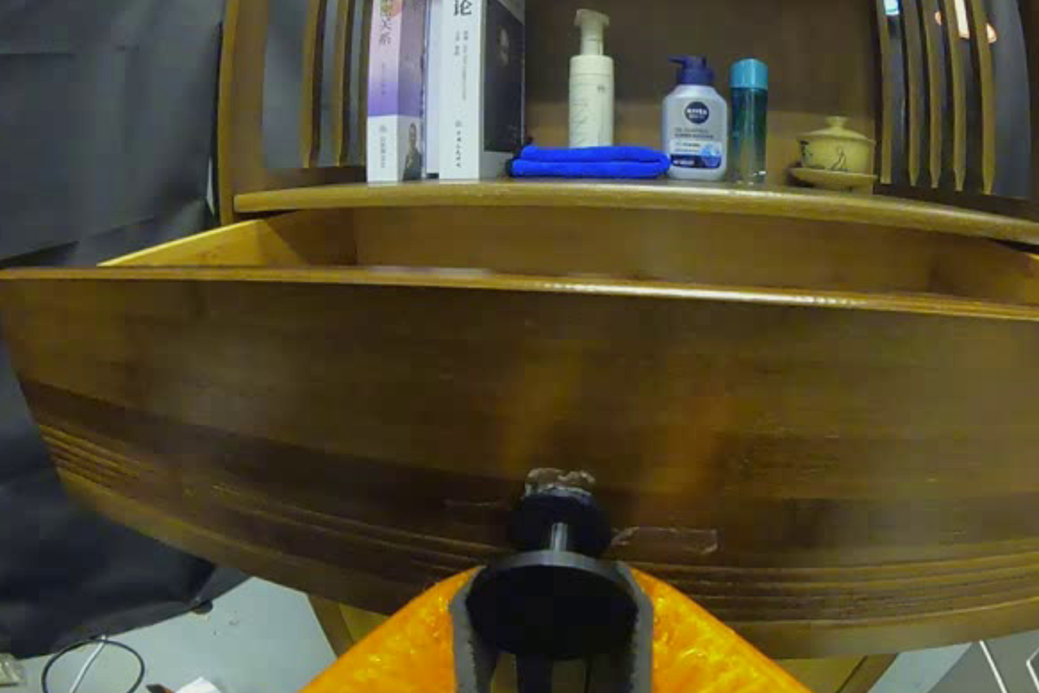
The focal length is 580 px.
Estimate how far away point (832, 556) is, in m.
0.15
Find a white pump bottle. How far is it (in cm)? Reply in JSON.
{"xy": [591, 86], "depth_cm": 50.2}
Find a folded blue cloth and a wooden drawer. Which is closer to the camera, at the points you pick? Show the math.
Folded blue cloth: at (590, 161), depth ≈ 47.4 cm
Wooden drawer: at (641, 397), depth ≈ 14.5 cm
Depths: 14.5 < 47.4
Closer to the camera: wooden drawer
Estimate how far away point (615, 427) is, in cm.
14.9
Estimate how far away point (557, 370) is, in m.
0.15
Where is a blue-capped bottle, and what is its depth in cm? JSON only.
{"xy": [691, 125], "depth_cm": 49.7}
